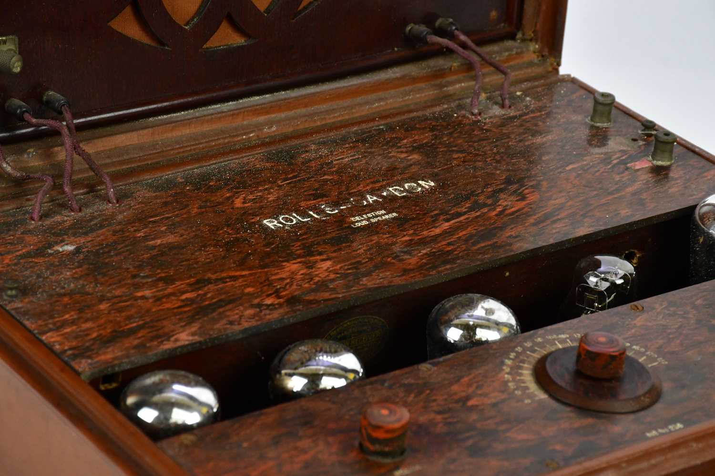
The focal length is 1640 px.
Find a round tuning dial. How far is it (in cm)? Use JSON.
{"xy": [598, 376], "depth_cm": 79.5}
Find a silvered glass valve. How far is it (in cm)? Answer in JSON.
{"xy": [169, 402], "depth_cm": 77.7}
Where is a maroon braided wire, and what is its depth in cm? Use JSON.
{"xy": [88, 157], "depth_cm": 95.1}
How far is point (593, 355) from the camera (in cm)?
79.1
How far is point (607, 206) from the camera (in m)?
0.972
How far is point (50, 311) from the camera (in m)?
0.840
